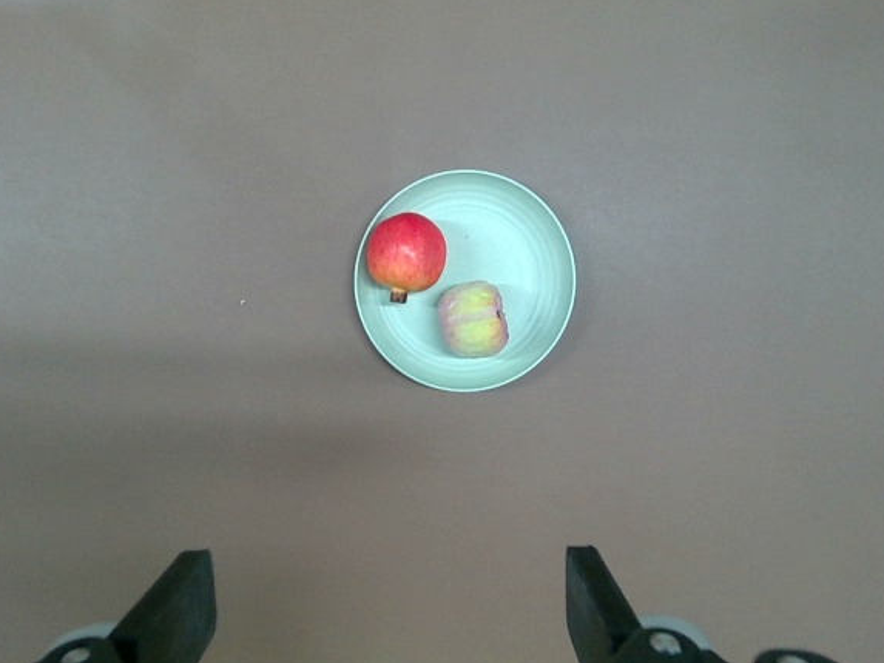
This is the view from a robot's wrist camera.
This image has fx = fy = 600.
> Please tell me the depth of the fruit at [406, 245] as seen from the camera.
That's 56.5 centimetres.
> Estimate the vertical offset, in the tool frame, from the end-effector axis to the fruit at [406, 245].
Move 10.3 centimetres up.
